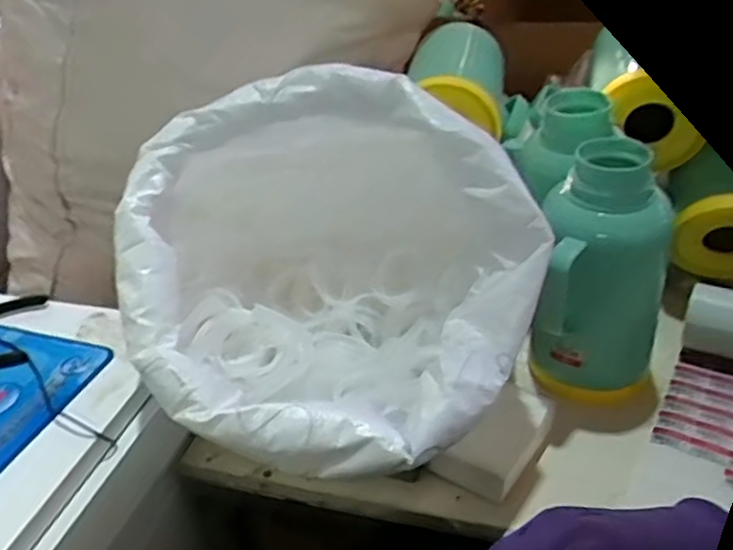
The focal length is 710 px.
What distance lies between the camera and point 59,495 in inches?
23.74

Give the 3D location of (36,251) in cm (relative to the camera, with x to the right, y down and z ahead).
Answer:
(-51.4, -3.6, 111.0)

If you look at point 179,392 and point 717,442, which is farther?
point 717,442

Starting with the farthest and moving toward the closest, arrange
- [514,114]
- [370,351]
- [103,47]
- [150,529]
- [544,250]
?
[514,114], [103,47], [150,529], [370,351], [544,250]

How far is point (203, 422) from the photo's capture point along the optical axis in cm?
55.0

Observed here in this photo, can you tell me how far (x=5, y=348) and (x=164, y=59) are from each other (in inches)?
15.67

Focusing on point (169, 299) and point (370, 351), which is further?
point (370, 351)

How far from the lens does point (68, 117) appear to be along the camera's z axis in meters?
0.92

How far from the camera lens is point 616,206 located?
2.176 feet

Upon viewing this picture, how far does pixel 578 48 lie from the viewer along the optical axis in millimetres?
1449

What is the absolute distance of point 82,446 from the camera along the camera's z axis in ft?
2.06

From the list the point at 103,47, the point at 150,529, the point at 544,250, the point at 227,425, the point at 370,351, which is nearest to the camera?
the point at 227,425

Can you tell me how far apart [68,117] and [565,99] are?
623mm

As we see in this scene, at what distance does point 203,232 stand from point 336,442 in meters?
0.31

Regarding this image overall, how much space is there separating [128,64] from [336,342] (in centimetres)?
50.0

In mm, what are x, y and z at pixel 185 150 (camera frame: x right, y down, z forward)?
(-165, -114, 650)

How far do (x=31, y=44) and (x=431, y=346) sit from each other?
66.5 centimetres

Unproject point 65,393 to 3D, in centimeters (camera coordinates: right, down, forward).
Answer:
(-28.5, 11.2, 67.6)

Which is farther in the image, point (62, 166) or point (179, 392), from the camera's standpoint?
point (62, 166)

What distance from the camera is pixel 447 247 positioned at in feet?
2.19

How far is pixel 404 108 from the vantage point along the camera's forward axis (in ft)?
2.11

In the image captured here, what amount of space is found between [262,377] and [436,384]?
0.17m

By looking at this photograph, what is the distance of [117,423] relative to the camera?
64.7 cm
